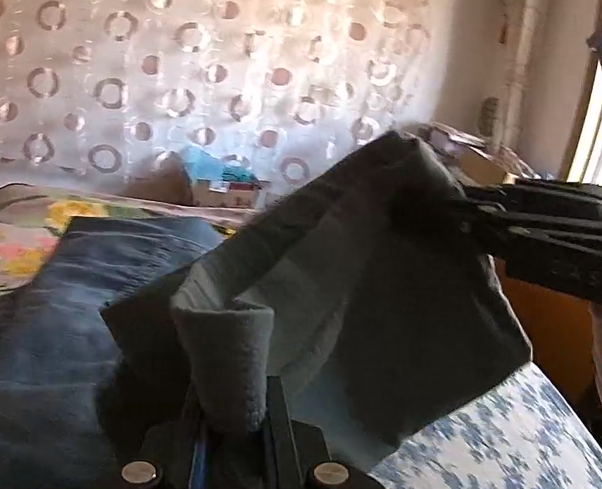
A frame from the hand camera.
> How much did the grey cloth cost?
I can't tell from the photo.
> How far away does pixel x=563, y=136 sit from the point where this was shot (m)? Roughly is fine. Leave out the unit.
1.8
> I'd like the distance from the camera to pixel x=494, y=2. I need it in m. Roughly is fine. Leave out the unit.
2.0
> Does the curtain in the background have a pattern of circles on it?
Yes, the curtain is covered with rings and dots.
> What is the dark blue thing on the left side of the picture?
A piece of denim-like fabric.
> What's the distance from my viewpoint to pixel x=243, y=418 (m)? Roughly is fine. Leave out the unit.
0.1
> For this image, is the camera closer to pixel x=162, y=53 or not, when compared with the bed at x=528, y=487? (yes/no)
no
